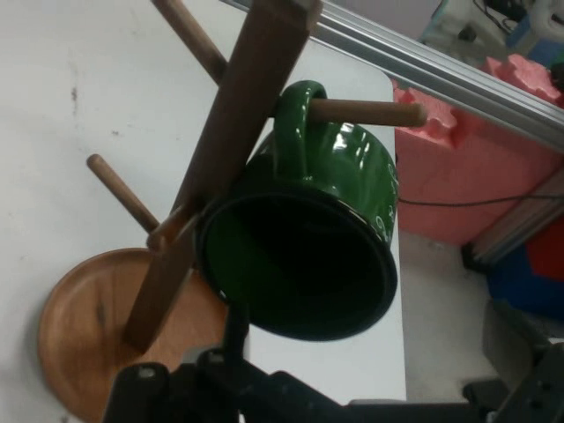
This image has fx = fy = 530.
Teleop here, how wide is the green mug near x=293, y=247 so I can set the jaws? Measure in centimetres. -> About 7.9 cm
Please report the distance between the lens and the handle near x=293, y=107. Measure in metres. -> About 0.209 m
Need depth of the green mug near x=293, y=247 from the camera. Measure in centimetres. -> About 29.1 cm
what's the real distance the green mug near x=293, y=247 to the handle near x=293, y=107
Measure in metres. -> About 0.102 m
